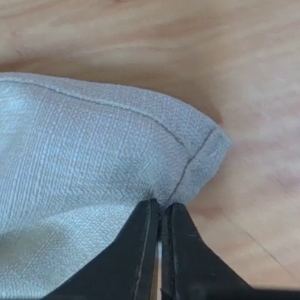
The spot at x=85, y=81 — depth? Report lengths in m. 0.155 m or so.
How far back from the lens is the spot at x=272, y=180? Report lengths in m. 0.161 m.
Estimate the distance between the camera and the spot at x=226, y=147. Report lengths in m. Its depth is about 0.156 m.
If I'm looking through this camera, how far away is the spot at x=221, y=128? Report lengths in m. That's 0.152 m.
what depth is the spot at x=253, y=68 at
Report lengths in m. About 0.150 m from the camera.
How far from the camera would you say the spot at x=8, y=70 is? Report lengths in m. Around 0.157 m.
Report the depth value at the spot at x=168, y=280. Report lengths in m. Close to 0.088 m.
